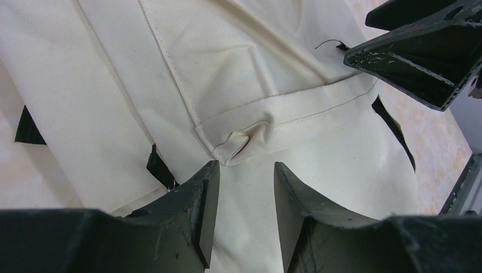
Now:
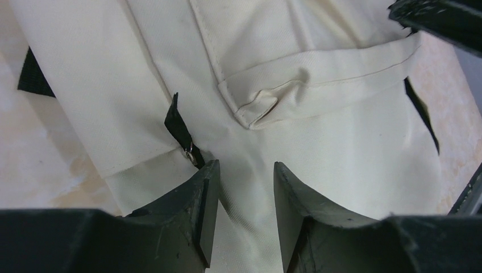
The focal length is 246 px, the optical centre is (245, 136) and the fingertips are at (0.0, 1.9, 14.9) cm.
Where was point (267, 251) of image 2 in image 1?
out of view
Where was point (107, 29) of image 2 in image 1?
[93, 87]
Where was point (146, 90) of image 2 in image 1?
[132, 137]
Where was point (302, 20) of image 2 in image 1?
[264, 70]
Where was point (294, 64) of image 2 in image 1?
[259, 108]
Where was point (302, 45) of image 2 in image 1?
[266, 92]
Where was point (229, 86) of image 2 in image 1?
[205, 128]
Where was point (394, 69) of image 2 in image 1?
[359, 100]
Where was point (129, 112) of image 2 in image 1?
[116, 158]
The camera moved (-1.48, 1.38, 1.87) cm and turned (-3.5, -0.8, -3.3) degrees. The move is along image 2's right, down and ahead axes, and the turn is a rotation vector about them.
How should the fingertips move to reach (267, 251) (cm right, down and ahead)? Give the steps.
Match in image 1: out of view, so can't triangulate
Estimated depth ≈ 17.0 cm
Right of the camera = (x − centre x) × depth / focal length = (267 − 245) × 17.0 / 246 = 1.5 cm
Down from the camera = (y − centre y) × depth / focal length = (251 − 136) × 17.0 / 246 = 7.9 cm
Offset = (right, down, depth) − fingertips = (1.5, 7.9, 17.0) − (0.0, 1.9, 14.9) = (1.5, 6.0, 2.1) cm
Is that point where the fingertips would close? no
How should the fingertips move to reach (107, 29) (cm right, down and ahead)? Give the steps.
Match in image 1: (93, 87)
Lens distortion: small
With the camera's turn undone = (93, 87) rotated by (3.5, 0.8, 3.3) degrees = (99, 63)
Disparity in y = 63 − 29 = 34 px
Pixels from centre = 63 − 136 = -73 px
Depth = (focal length × move down − pixels from centre × move ahead) / disparity = (246 × 1.38 − (-73) × 1.87) / 34 = (339.48 − (-136.51)) / 34 = 475.99 / 34 = 14.0 cm
Right of the camera = (x − centre x) × depth / focal length = (107 − 245) × 14.0 / 246 = -7.9 cm
Down from the camera = (y − centre y) × depth / focal length = (29 − 136) × 14.0 / 246 = -6.1 cm
Offset = (right, down, depth) − fingertips = (-7.9, -6.1, 14.0) − (0.0, 1.9, 14.9) = (-7.9, -8.0, -0.9) cm
Is that point where the fingertips would close? no
